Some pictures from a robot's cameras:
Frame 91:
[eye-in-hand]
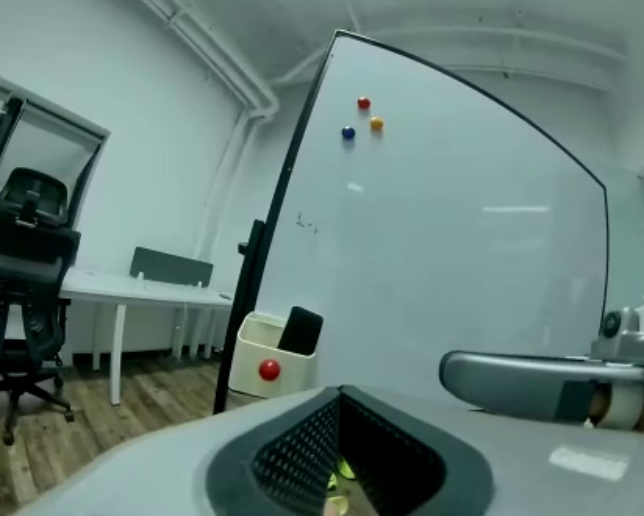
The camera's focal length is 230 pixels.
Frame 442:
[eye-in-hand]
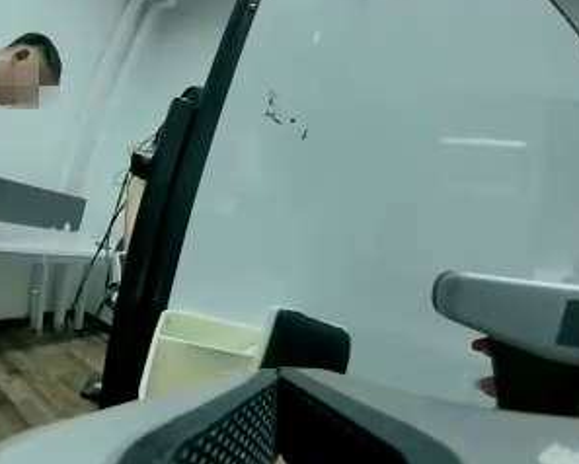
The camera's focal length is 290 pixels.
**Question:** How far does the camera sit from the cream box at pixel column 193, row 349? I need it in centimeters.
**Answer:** 18.5

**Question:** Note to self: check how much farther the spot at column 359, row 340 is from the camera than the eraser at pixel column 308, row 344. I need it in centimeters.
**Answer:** 10.1

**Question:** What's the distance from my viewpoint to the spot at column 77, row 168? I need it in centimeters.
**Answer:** 176.1

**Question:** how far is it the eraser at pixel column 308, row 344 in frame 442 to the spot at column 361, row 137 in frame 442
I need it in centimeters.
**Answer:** 19.3

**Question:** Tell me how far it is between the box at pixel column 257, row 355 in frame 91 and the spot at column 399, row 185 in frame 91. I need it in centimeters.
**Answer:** 41.8

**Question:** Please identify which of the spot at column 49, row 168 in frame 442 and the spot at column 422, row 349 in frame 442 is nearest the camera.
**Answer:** spot at column 422, row 349 in frame 442

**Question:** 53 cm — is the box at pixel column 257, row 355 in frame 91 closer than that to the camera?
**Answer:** yes

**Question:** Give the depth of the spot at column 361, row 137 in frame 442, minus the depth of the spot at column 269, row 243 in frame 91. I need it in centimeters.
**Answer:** -16.6

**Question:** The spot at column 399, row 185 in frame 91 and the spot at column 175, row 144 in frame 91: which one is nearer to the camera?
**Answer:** spot at column 399, row 185 in frame 91

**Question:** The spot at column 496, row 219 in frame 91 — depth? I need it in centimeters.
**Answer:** 49.5

